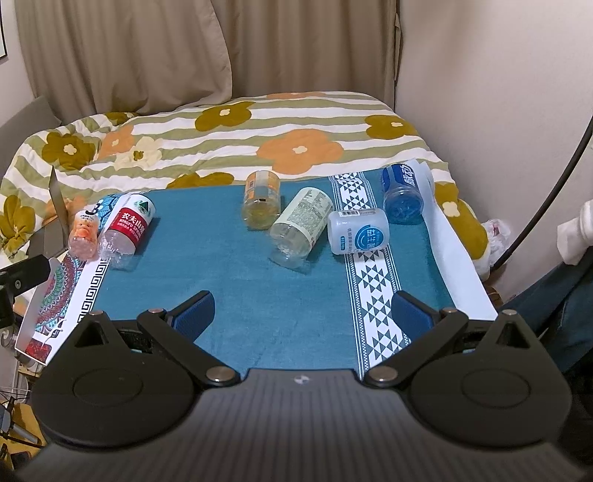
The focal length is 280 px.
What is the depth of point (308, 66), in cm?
131.3
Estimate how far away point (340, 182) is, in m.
0.502
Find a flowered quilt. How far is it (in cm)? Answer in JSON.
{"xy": [259, 137], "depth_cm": 98.4}
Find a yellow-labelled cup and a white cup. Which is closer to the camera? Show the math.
Yellow-labelled cup: pixel (261, 204), depth ≈ 39.3 cm
White cup: pixel (358, 231), depth ≈ 34.8 cm
Comparison: 34.8 < 39.3
Closer to the camera: white cup
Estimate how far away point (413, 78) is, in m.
1.117
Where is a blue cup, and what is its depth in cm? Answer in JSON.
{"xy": [402, 194], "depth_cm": 39.3}
